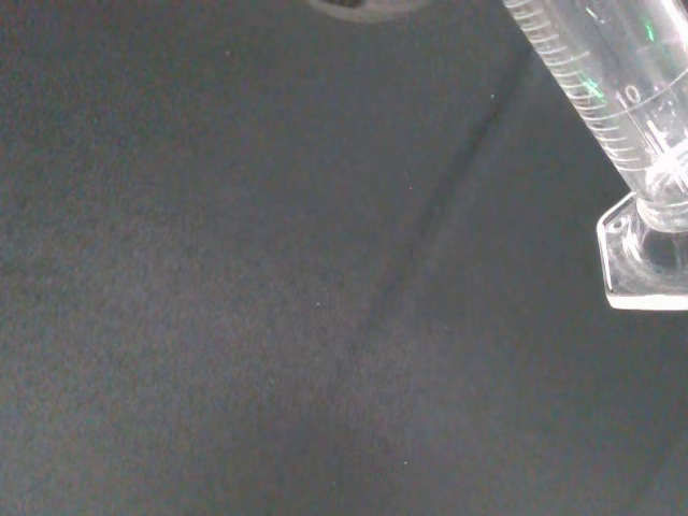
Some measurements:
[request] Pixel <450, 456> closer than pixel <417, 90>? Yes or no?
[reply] no
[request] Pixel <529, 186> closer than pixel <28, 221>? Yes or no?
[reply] no
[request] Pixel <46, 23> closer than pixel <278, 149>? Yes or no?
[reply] yes
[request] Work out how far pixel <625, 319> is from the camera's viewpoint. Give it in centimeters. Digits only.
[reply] 37
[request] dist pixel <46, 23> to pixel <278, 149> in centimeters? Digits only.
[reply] 10
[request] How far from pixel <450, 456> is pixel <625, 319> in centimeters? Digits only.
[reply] 12
